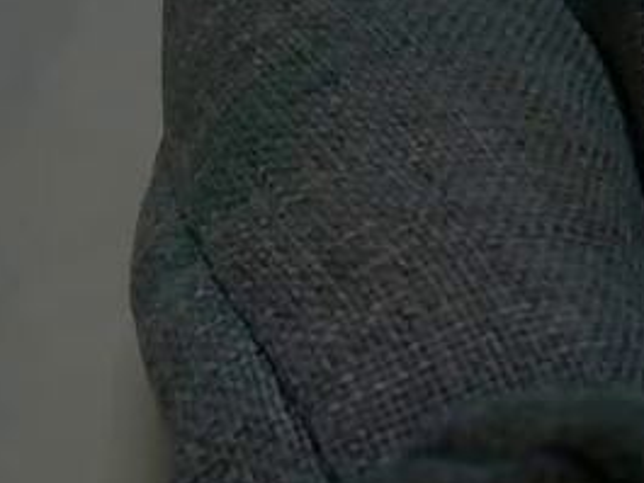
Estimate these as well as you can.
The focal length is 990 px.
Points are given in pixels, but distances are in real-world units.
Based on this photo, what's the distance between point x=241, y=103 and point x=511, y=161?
About 24 mm

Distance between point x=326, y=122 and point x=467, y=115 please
About 11 mm

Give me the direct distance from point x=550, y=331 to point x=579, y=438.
About 8 mm

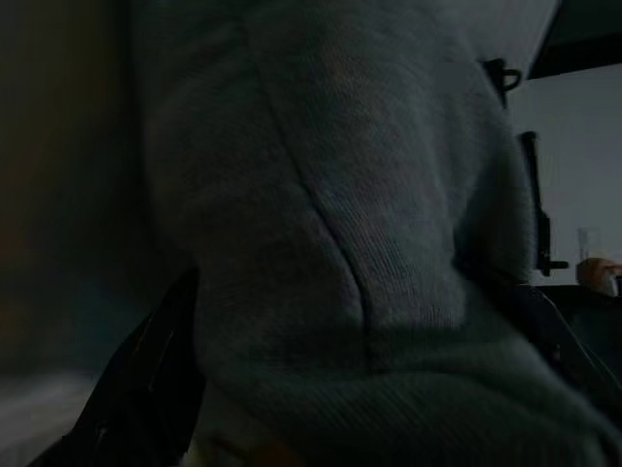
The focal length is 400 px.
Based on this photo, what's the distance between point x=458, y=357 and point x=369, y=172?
About 35 mm

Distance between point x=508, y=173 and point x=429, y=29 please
About 44 mm

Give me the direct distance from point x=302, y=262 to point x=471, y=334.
About 36 mm

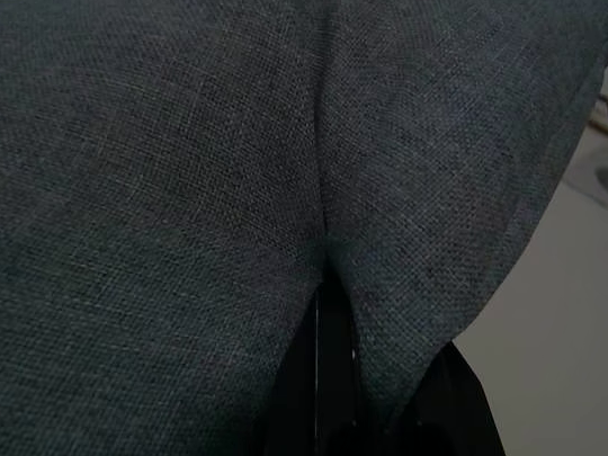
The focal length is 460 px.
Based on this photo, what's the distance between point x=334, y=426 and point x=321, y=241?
About 41 mm

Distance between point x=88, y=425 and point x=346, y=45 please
About 89 mm

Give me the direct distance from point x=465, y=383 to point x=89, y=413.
About 57 mm

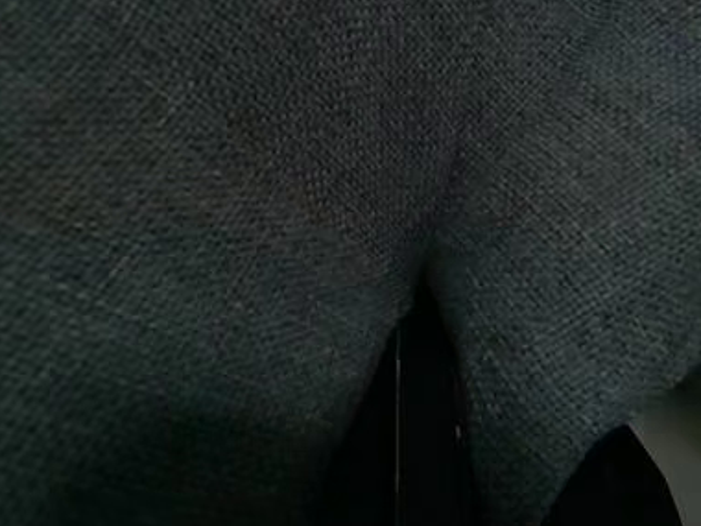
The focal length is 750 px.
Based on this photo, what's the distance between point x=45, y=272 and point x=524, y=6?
About 56 mm

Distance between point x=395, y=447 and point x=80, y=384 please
About 28 mm

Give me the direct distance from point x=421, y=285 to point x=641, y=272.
About 25 mm

